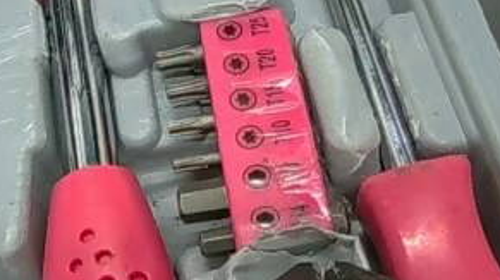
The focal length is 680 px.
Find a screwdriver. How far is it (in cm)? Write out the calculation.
Location: (418, 208)
Edges: (383, 265), (480, 225)
Size in pixels = sqrt((480 - 383)^2 + (265 - 225)^2) = 105 px
Actual size: about 1.6 cm
Distance from the camera = focal length * actual size / size in pixels = 680 * 1.6 / 105 = 10.4 cm
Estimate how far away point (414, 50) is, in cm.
11.7
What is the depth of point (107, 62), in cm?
12.0
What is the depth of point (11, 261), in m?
0.103
